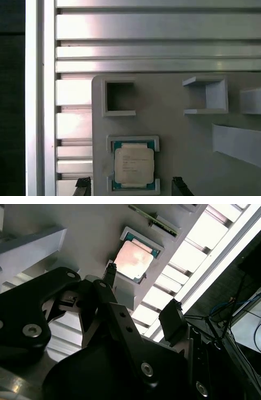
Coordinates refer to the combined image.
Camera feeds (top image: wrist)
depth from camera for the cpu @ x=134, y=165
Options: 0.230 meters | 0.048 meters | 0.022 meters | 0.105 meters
0.230 meters

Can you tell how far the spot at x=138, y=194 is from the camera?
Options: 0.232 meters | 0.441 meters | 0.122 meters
0.232 meters

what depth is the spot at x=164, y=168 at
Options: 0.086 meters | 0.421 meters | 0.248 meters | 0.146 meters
0.248 meters

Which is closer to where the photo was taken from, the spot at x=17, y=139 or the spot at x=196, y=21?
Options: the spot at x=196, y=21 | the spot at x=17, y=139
the spot at x=196, y=21

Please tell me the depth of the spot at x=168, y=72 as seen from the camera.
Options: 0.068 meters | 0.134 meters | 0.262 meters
0.262 meters

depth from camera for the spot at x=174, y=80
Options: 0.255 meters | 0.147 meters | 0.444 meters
0.255 meters

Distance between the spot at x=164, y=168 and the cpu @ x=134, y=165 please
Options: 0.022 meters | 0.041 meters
0.041 meters

